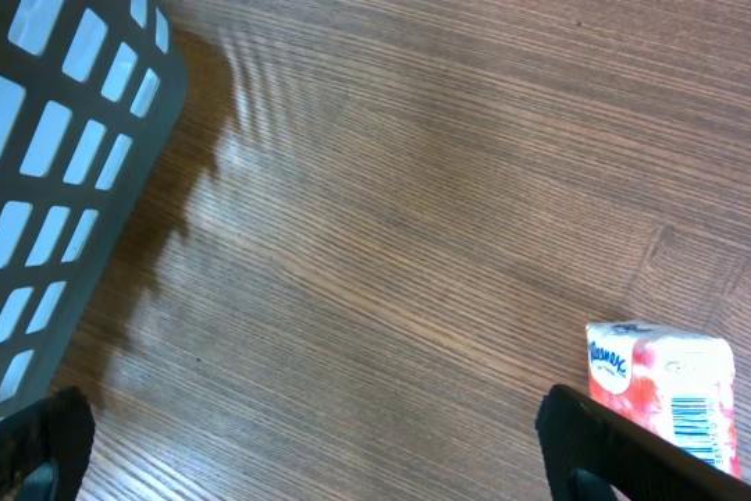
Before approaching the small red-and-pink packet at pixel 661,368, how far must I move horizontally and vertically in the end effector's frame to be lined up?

Right: 12.6cm and down: 3.7cm.

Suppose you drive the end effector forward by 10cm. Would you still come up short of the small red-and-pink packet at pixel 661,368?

No.

